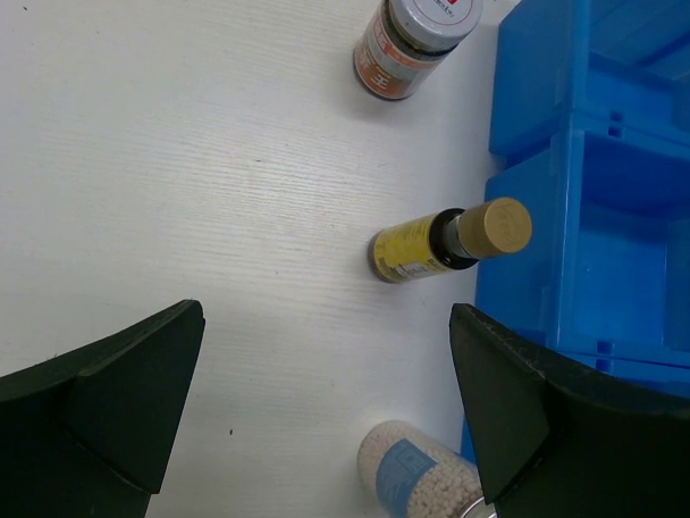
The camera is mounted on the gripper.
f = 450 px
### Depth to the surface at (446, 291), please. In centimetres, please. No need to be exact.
37

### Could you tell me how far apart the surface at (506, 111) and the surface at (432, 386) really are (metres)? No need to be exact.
0.24

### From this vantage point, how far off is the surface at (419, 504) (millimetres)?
241

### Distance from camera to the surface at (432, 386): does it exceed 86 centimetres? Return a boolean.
False

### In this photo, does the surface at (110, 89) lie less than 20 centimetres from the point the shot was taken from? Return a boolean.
False

